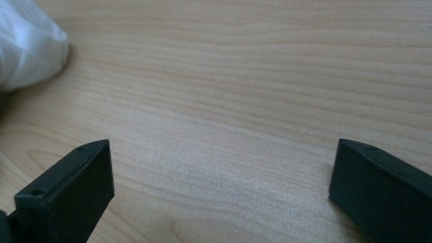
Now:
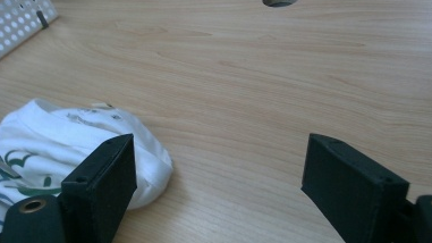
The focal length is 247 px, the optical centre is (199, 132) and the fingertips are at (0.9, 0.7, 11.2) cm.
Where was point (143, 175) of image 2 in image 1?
[16, 41]
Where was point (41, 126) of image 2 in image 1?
out of view
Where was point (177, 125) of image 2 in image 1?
[90, 16]
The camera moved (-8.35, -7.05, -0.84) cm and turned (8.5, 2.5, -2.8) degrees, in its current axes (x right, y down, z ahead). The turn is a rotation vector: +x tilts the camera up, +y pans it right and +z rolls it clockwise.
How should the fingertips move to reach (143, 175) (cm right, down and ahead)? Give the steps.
Same point in image 1: (16, 41)
Lens distortion: small
Corrected for the turn = (16, 41) rotated by (-8.5, -2.5, 2.8) degrees = (11, 70)
Disparity in x = 11 - 143 = -132 px
Pixels from centre = 11 - 199 = -188 px
Depth = (focal length · move right - pixels from centre · move ahead) / disparity = (247 · (-8.35) - (-188) · (-0.84)) / (-132) = (-2062.45 - 157.92) / (-132) = -2220.37 / (-132) = 16.8 cm
Right of the camera = (x - centre x) · depth / focal length = (143 - 199) · 16.8 / 247 = -3.8 cm
Down from the camera = (y - centre y) · depth / focal length = (175 - 132) · 16.8 / 247 = 2.9 cm
Offset = (right, down, depth) - fingertips = (-3.8, 2.9, 16.8) - (0.9, 0.7, 11.2) = (-4.7, 2.2, 5.6) cm
Would closing now pinch that exact spot? no
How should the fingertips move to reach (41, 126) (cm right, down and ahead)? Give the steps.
Same point in image 1: out of view, so can't triangulate
Depth by eye ≈ 18.1 cm
Right of the camera = (x - centre x) · depth / focal length = (41 - 199) · 18.1 / 247 = -11.6 cm
Down from the camera = (y - centre y) · depth / focal length = (126 - 132) · 18.1 / 247 = -0.4 cm
Offset = (right, down, depth) - fingertips = (-11.6, -0.4, 18.1) - (0.9, 0.7, 11.2) = (-12.5, -1.1, 6.9) cm
Would closing now pinch that exact spot? no
